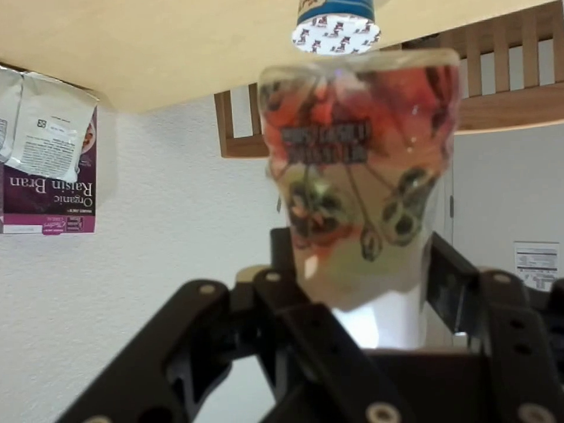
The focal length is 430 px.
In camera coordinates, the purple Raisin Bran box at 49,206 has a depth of 95.4 cm.
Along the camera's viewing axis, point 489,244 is 257.6 cm out.
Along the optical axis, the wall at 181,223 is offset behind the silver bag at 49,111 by 43.3 cm.
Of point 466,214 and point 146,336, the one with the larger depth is point 466,214.
